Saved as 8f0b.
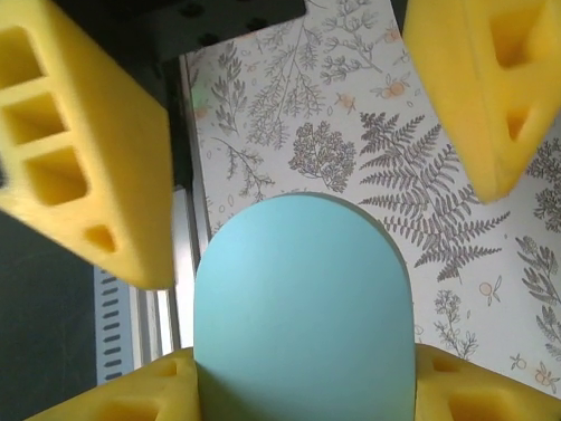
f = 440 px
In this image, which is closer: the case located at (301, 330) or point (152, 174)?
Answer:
Should be the case located at (301, 330).
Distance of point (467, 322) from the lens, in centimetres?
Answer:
About 29.8 centimetres from the camera.
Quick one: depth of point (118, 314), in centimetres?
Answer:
Approximately 40.8 centimetres.
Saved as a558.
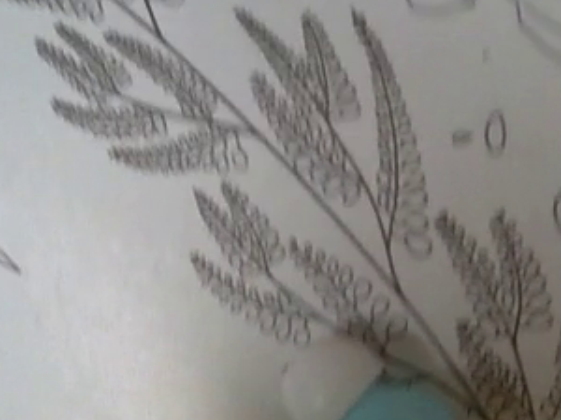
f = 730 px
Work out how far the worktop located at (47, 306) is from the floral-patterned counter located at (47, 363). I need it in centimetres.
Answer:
Around 0.8 centimetres.
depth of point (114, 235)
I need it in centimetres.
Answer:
About 9.6 centimetres from the camera.
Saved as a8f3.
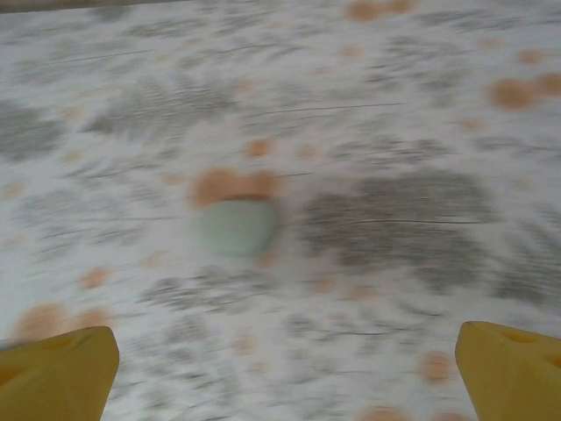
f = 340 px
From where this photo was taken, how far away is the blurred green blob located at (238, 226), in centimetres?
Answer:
Looks like 25.6 centimetres.
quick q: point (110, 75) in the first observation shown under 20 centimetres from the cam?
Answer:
Yes.
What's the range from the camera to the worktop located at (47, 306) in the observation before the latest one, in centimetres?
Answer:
Close to 9.9 centimetres.
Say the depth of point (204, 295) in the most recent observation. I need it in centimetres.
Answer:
25.8 centimetres from the camera.
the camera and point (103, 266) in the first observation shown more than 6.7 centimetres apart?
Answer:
Yes.
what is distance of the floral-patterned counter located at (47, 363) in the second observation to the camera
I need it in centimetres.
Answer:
Somewhere near 10.0 centimetres.
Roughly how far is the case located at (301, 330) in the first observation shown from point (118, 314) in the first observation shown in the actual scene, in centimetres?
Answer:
Best guess: 37.4 centimetres.
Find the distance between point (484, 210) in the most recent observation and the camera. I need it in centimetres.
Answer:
Looks like 26.6 centimetres.
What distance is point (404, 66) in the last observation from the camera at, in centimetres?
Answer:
Roughly 34.0 centimetres from the viewpoint.
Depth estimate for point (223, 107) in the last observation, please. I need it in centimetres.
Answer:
33.9 centimetres, roughly.
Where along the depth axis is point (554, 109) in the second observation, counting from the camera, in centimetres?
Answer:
I'd say 8.3 centimetres.
